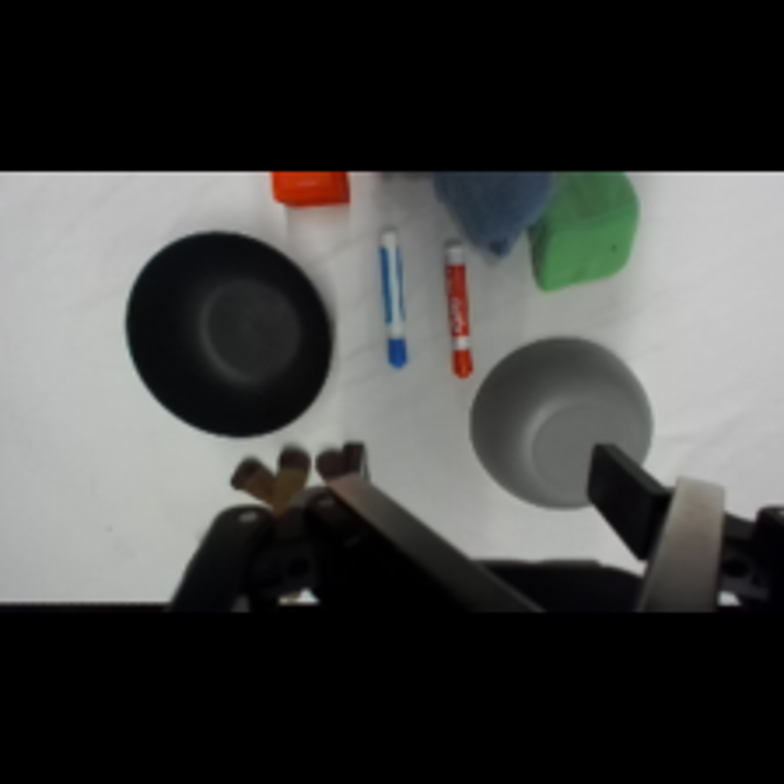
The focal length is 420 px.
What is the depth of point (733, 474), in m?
0.452
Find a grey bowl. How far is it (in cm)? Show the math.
Location: (561, 421)
Edges: (491, 475), (624, 367)
Size in the image = √((624 − 491)² + (475 − 367)²) = 171 px
Actual size ≈ 16.2 cm
Distance from the camera = focal length × actual size / size in the image = 420 × 16.2 / 171 = 39.8 cm
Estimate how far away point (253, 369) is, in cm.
43.4
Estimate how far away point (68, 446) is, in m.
0.466
